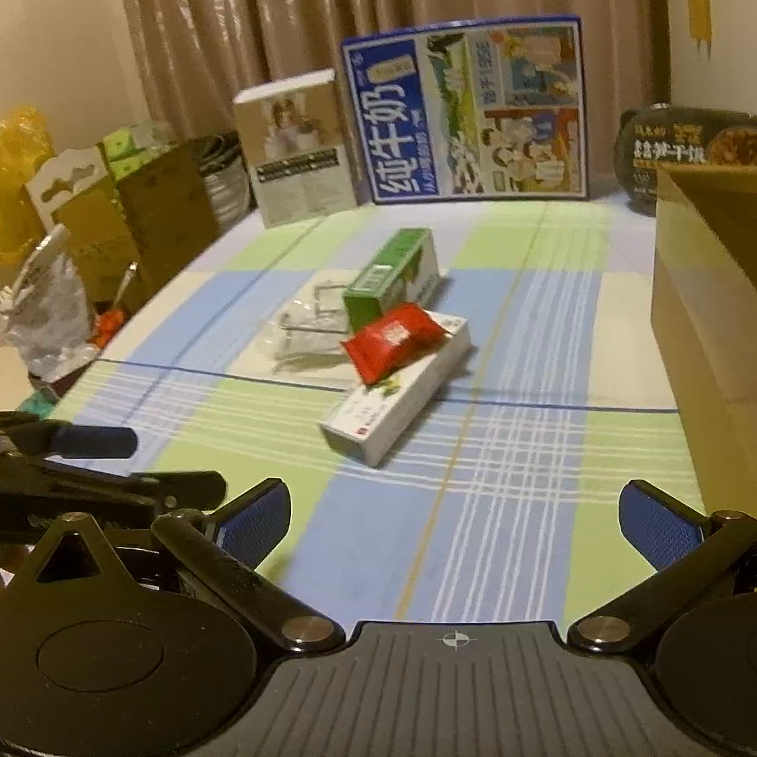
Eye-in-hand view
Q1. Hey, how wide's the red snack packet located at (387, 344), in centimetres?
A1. 3.5 centimetres

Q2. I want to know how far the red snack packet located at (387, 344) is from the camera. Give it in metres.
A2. 0.320 metres

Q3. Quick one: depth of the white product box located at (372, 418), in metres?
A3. 0.294 metres

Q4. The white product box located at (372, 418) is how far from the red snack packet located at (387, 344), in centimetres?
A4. 5.1 centimetres

